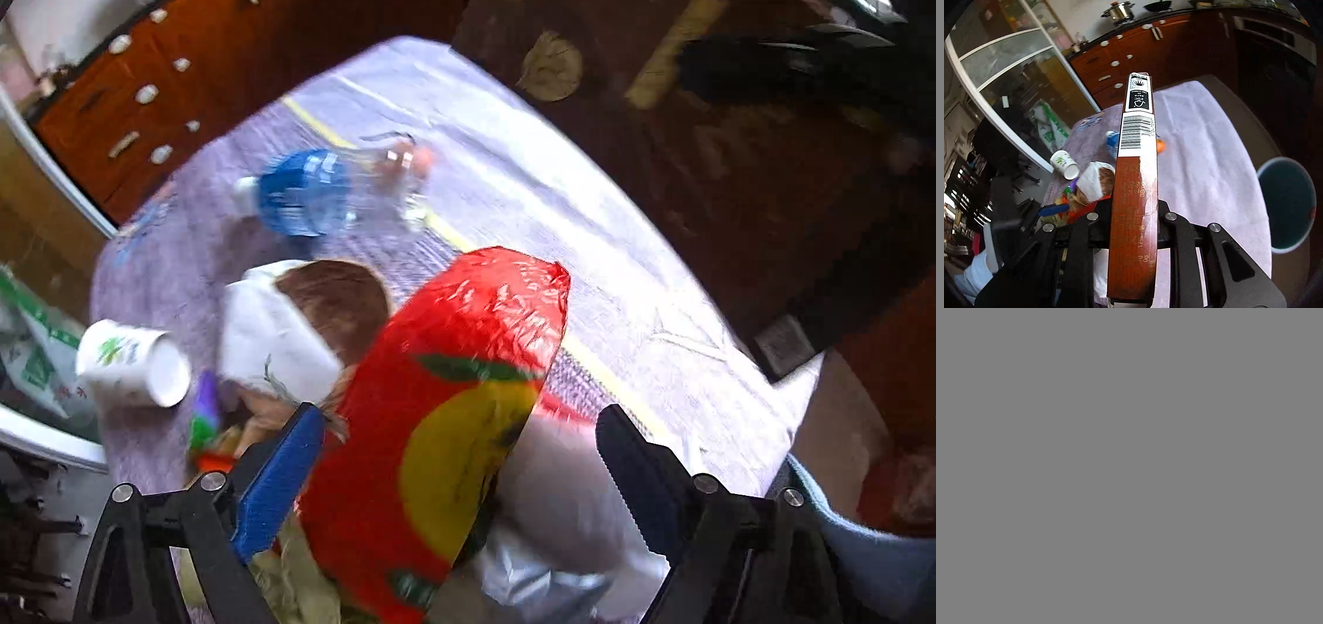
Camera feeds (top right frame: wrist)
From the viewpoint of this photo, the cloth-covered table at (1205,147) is 292 mm away.
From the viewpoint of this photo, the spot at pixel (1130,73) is 1232 mm away.
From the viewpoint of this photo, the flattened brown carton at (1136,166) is 82 mm away.
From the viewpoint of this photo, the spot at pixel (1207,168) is 261 mm away.
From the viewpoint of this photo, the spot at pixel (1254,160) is 611 mm away.
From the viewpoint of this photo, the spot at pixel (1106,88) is 1361 mm away.
